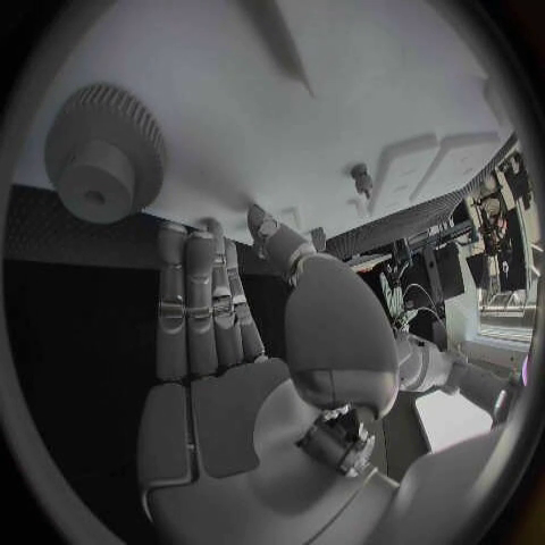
How far away from the viewer does point [361, 206] sit, in mm? No need to be exact. Don't use digits.
One hundred forty-four millimetres
Can you tell how far point [196, 186] is from the camera, in mm? No need to be exact. Don't use digits.
Eighty-four millimetres
how far away is point [209, 327] from the camera in this shot
Report lengths in mm. No need to be exact. Don't use digits.
Eighty-seven millimetres
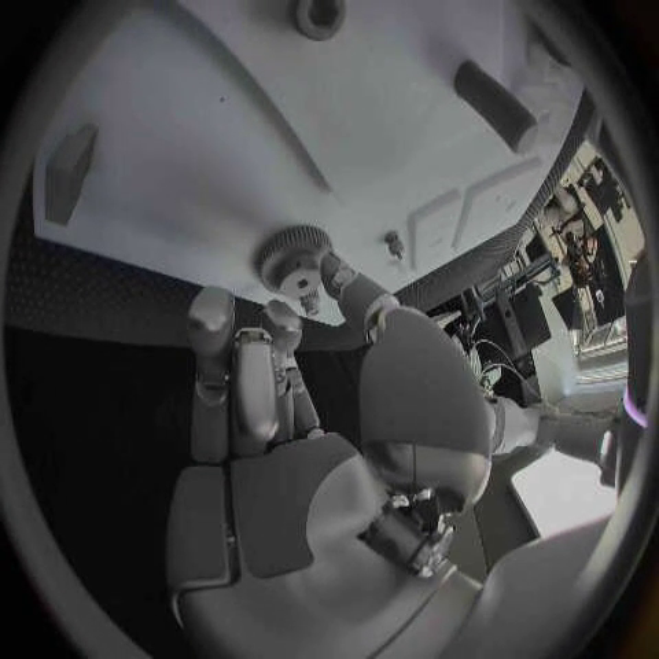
How far away from the viewer does the gear near [293, 253] sit, in mm? No need to be exact. Don't use digits.
One hundred twenty-one millimetres
Can you tell how far point [385, 157] is from the camera, in mm? No need to be exact. Don't use digits.
Seventy-five millimetres
how far away is point [214, 247] from the camera in this shot
Report lengths in mm. No need to be exact. Don't use digits.
One hundred three millimetres
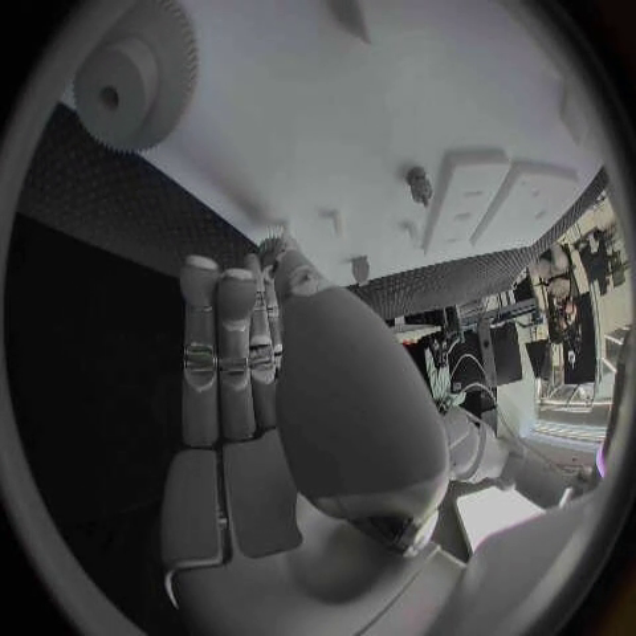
How far away from the viewer does point [433, 199] sit, in mm? No need to be exact. Don't use digits.
One hundred eleven millimetres
Can you tell how far point [217, 175] is from the camera, in mm? No need to be exact. Don't use digits.
Eighty-five millimetres
how far away is point [342, 155] from the camera in this shot
Report lengths in mm. No need to be exact. Don't use digits.
Eighty-six millimetres
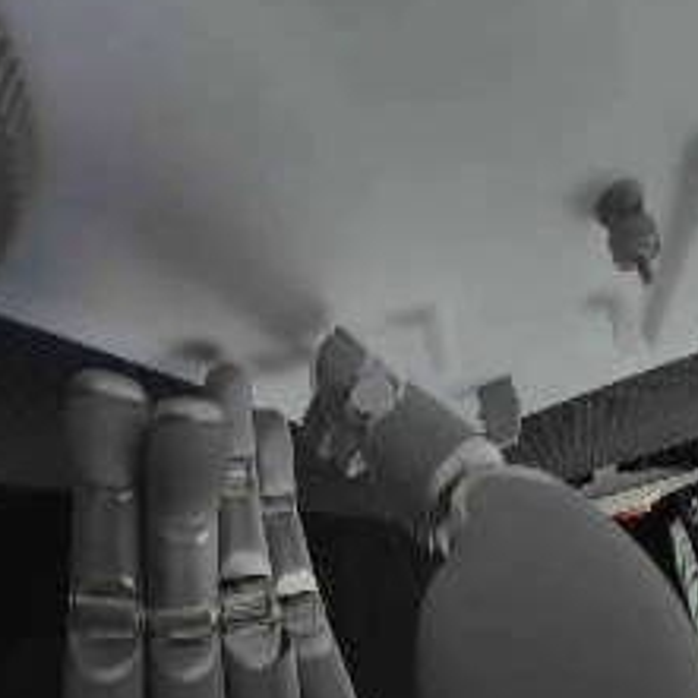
How far away from the viewer does the small peg near [636, 228] sit, in mm? No need to be exact. Don't use digits.
Ninety-five millimetres
Can you tell how far point [453, 67] is from the camera, in mm? No need to be exact. Don't use digits.
Seventy-three millimetres
how far away is point [90, 664] from the camera in this shot
Report lengths in mm. No need to be exact. Don't use digits.
Sixty-six millimetres
